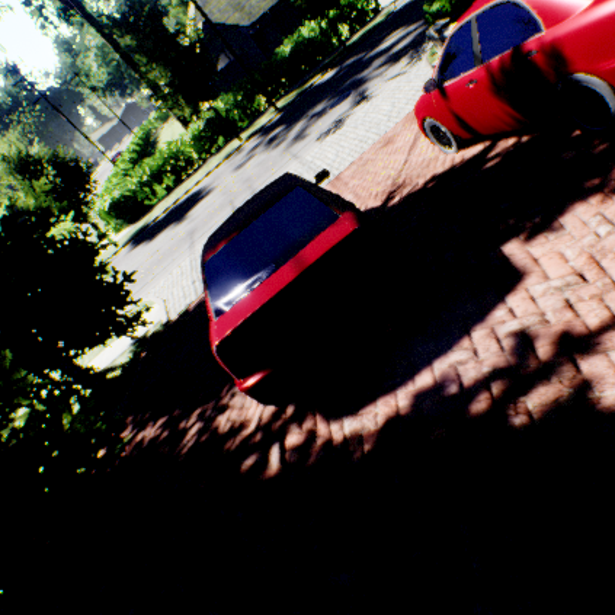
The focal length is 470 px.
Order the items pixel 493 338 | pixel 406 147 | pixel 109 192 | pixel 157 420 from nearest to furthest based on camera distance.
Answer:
pixel 493 338
pixel 157 420
pixel 406 147
pixel 109 192

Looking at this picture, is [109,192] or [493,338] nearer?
[493,338]

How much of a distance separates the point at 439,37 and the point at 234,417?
9414 millimetres

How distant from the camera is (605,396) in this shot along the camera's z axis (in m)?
2.45

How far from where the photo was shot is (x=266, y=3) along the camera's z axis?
32.2 m

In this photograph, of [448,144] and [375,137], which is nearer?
[448,144]

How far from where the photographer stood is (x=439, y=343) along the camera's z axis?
3.77m

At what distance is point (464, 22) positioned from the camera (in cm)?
488

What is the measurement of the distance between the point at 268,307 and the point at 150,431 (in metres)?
4.34

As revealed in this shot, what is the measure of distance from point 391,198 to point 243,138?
703 inches

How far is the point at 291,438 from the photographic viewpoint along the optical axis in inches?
172

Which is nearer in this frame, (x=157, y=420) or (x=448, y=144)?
(x=448, y=144)

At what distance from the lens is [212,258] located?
477 cm

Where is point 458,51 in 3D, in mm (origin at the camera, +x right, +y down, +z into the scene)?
(1796, -3045, 5195)

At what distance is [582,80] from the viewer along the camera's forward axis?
3.75 metres

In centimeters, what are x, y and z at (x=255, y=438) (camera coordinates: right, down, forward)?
(-49, 129, 479)

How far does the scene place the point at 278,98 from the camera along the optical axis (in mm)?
25399

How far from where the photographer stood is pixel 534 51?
3.99 metres

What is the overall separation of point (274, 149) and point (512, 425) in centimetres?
1722

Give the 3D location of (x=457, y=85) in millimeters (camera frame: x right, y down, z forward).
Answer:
(1858, -2764, 5448)

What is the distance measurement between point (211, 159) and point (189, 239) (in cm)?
994

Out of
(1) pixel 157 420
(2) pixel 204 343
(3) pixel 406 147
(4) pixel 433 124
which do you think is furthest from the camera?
(3) pixel 406 147

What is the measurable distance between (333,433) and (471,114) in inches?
169
